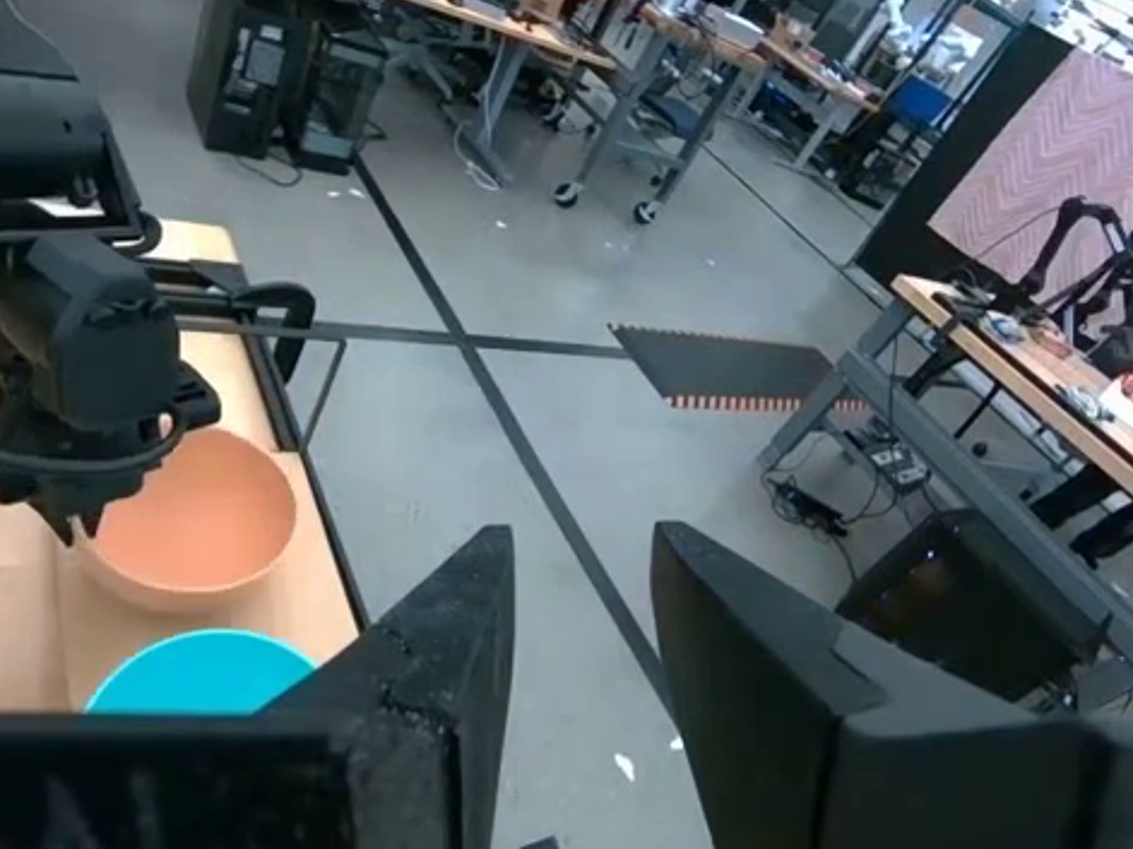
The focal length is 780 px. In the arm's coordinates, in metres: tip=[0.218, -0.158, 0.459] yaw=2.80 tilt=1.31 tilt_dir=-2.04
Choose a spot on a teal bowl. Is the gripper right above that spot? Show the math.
Teal bowl: pixel (208, 672)
Where the gripper would land: below the picture
Gap right in the picture ≈ -0.038 m
Gap up in the picture ≈ 0.202 m
Picture right, in the arm's axes = (cos(yaw), sin(yaw)) = (cos(2.80), sin(2.80)) = (-0.942, 0.335)
Picture up, in the arm's axes = (-sin(yaw), cos(yaw)) = (-0.335, -0.942)
Move = gap right * picture right + gap up * picture up = -0.038 * (-0.942, 0.335) + 0.202 * (-0.335, -0.942) = (-0.032, -0.203) m
Goal = tip + move = (0.218, -0.158) + (-0.032, -0.203) = (0.186, -0.361) m
Length of the move = sqrt((-0.032)^2 + (-0.203)^2) = 0.206 m
Lined up (within 0.02 m)? 0.206 >= 0.02, so no
